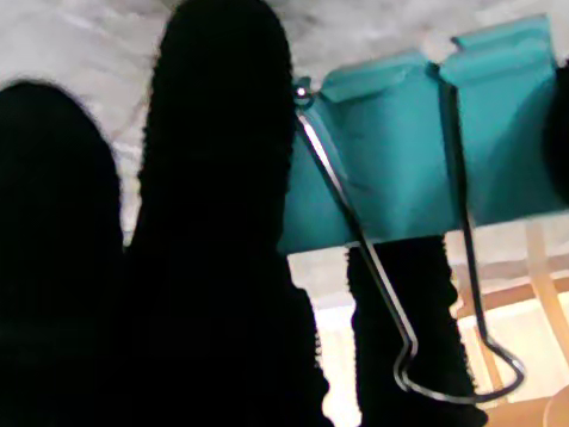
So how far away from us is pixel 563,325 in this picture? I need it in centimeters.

43.3 cm, roughly.

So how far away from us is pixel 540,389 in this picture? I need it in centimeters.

42.0 cm, roughly.

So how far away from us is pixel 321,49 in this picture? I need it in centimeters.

11.8 cm, roughly.

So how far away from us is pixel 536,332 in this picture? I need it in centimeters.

43.6 cm, roughly.

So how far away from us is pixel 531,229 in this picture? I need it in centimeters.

30.4 cm, roughly.

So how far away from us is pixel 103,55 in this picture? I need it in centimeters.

11.1 cm, roughly.

